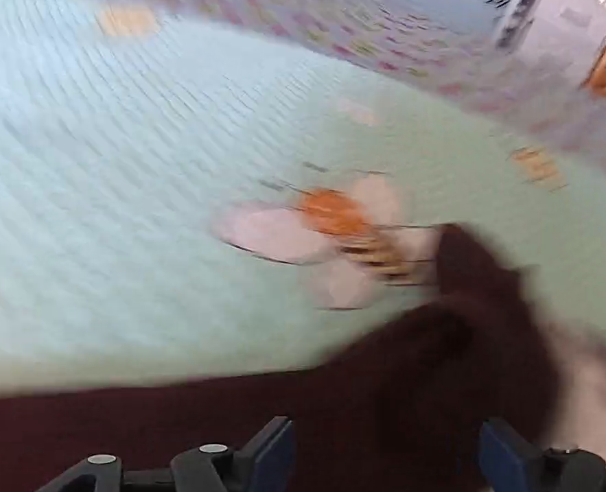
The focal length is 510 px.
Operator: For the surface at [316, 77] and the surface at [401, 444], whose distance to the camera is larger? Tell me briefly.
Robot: The surface at [316, 77] is further.
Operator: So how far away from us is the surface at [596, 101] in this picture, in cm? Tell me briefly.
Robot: That's 122.0 centimetres.
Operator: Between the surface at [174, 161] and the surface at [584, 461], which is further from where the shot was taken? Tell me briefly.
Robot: The surface at [174, 161].
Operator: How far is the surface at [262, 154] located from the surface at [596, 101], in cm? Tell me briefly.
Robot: 120.3 centimetres or so.
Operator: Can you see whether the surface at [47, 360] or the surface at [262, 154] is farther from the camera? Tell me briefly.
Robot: I'd go with the surface at [262, 154].
